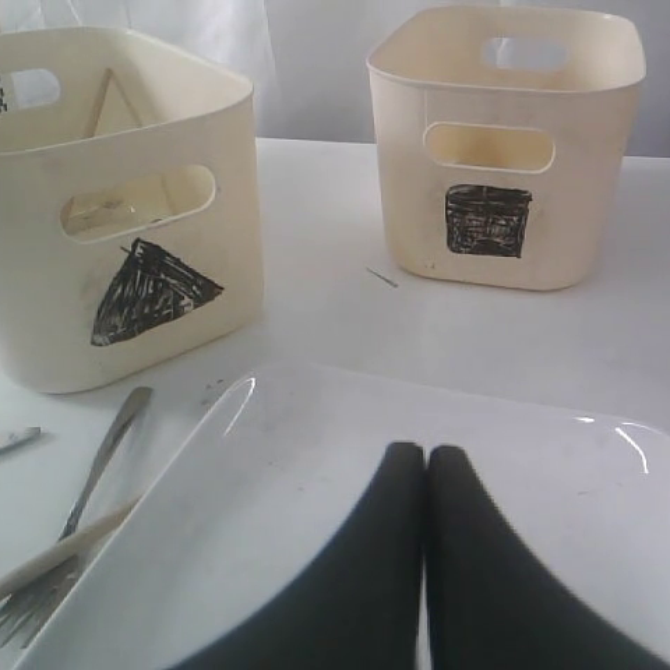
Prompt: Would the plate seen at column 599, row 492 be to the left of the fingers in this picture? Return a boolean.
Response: False

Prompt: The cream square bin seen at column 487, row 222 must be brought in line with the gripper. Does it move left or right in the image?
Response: Left

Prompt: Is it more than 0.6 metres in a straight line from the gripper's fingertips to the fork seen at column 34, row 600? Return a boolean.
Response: False

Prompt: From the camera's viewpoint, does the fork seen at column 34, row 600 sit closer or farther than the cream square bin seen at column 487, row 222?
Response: Closer

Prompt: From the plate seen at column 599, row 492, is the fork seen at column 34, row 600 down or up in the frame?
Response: Down

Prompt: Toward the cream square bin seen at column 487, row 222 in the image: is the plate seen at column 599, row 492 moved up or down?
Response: Up

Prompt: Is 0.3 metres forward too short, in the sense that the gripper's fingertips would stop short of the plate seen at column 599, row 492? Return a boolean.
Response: False

